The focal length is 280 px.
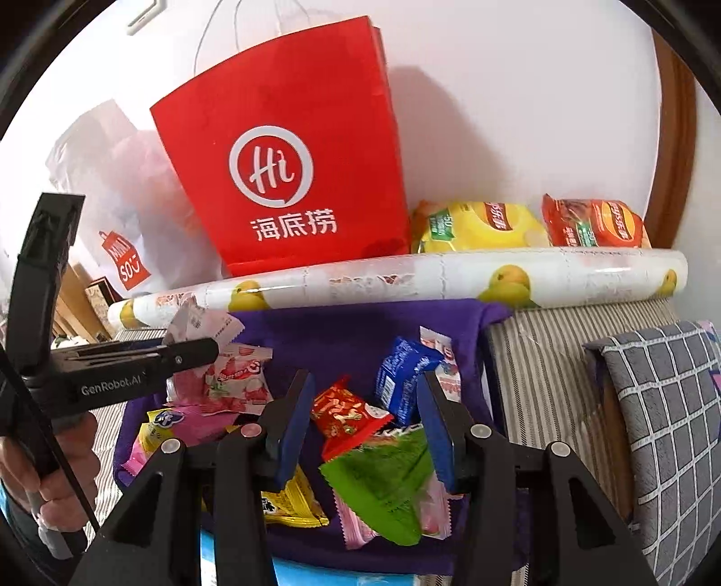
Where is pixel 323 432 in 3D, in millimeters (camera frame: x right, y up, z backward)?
(-31, -89, -182)

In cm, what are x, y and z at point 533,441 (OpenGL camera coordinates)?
(12.9, -10.4, -16.8)

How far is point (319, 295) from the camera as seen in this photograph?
248 millimetres

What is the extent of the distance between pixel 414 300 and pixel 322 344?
0.09 m

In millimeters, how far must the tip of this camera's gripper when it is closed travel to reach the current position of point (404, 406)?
62

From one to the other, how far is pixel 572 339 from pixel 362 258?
23.3 cm

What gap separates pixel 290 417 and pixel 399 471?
73mm

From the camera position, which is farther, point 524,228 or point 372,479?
point 524,228

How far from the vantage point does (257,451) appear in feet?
0.23

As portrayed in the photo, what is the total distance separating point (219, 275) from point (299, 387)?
31.2 cm

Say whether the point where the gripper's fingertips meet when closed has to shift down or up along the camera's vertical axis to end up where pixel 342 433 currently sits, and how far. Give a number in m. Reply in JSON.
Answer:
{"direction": "down", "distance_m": 0.050}

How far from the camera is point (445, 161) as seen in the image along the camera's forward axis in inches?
12.50

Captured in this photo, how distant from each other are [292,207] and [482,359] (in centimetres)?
21.5

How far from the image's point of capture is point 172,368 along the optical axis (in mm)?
131

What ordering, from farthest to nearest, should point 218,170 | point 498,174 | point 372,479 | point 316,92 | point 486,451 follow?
point 498,174, point 218,170, point 316,92, point 372,479, point 486,451

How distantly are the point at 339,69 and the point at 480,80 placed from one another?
20.0 centimetres

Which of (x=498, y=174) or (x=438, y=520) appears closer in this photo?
(x=438, y=520)

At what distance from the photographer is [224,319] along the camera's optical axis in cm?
18.7

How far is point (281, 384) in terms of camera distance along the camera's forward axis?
0.792 feet

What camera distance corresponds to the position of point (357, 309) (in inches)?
9.70

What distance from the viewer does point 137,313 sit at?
29.9 centimetres

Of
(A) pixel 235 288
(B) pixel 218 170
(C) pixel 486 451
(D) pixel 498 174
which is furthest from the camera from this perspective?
(D) pixel 498 174

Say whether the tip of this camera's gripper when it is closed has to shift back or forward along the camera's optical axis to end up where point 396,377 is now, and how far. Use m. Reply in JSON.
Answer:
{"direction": "forward", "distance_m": 0.060}

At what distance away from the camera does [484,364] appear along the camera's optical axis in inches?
7.73

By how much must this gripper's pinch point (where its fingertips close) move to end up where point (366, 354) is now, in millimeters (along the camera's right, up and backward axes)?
(-1, -6, -113)

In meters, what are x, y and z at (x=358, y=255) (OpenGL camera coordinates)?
(-0.008, 0.053, -0.282)

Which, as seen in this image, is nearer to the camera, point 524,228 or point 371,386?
point 371,386
